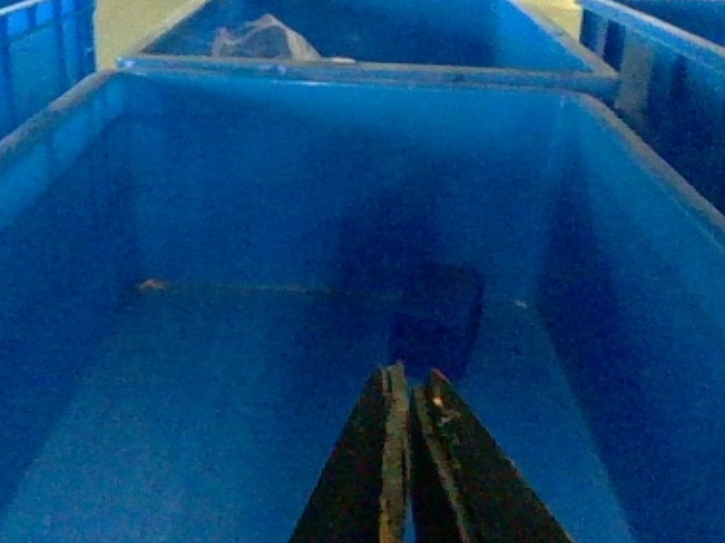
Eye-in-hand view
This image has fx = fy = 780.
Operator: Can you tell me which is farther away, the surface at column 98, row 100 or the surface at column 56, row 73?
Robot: the surface at column 56, row 73
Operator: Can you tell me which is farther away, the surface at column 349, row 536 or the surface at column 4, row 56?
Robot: the surface at column 4, row 56
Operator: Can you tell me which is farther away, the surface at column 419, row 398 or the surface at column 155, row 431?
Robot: the surface at column 155, row 431
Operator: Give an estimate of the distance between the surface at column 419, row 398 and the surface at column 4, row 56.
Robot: approximately 0.722 m
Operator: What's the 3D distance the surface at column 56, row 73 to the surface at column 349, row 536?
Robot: approximately 0.864 m
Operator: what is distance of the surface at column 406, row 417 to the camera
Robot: approximately 0.092 m
